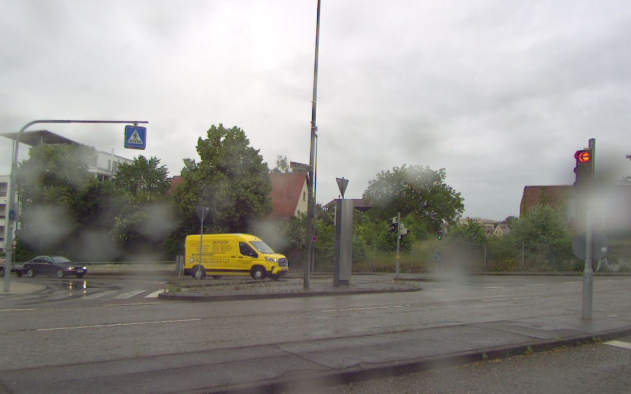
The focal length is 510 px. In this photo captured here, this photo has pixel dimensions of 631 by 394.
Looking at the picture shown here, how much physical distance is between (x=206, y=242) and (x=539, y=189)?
190 feet

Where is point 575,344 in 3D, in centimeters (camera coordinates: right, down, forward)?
(381, 212, 792)

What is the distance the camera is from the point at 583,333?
27.7 ft

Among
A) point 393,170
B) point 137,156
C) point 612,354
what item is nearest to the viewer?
point 612,354

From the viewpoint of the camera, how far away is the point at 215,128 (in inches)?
1594

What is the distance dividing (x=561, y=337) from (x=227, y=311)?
6.05 meters

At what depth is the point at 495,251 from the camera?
37209mm

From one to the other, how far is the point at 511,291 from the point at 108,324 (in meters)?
13.3

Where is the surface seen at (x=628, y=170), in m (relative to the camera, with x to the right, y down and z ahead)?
(38.95, -3.00, 69.74)

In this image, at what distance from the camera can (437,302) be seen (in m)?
13.2

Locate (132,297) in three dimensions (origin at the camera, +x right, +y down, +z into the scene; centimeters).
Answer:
(-486, 255, 1293)

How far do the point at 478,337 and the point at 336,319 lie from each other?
3.03m

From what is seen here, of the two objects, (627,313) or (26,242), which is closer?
(627,313)

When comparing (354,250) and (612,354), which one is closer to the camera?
(612,354)

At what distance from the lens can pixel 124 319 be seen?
339 inches

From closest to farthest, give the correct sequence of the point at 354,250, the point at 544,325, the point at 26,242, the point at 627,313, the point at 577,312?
the point at 544,325
the point at 577,312
the point at 627,313
the point at 354,250
the point at 26,242

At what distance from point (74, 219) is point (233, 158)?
1578 centimetres

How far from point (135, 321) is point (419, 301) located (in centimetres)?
762

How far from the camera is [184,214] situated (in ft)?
139

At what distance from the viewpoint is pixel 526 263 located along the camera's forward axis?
3644cm

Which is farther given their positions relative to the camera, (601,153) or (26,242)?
(26,242)

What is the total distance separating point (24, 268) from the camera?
31544 mm

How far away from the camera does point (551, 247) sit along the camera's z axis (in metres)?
36.5
